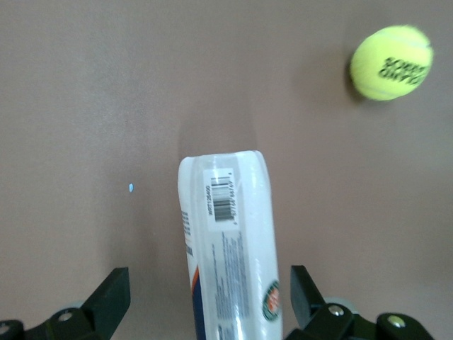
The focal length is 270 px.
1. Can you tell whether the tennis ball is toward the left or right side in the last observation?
right
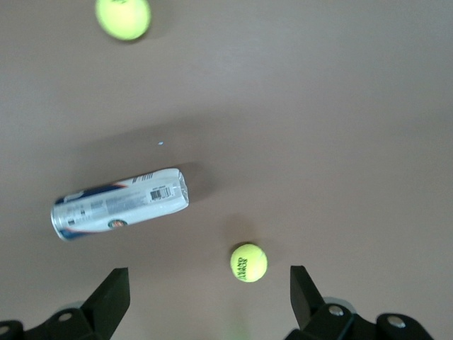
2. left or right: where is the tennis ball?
left
